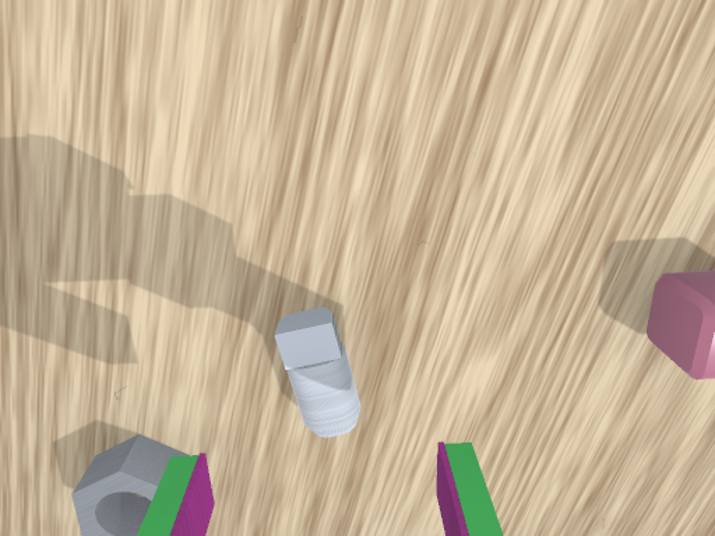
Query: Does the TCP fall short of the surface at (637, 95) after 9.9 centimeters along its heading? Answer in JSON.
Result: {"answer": false}
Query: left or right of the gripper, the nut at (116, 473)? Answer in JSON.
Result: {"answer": "left"}
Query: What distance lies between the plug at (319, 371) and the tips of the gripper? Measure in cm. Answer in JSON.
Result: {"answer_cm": 3.5}
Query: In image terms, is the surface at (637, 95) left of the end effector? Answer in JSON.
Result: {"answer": false}
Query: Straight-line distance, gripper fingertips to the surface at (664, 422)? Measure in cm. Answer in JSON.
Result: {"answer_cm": 15.1}
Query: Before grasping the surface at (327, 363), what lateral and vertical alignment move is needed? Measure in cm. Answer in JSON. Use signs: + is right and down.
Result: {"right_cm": 0.1, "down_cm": -1.7}
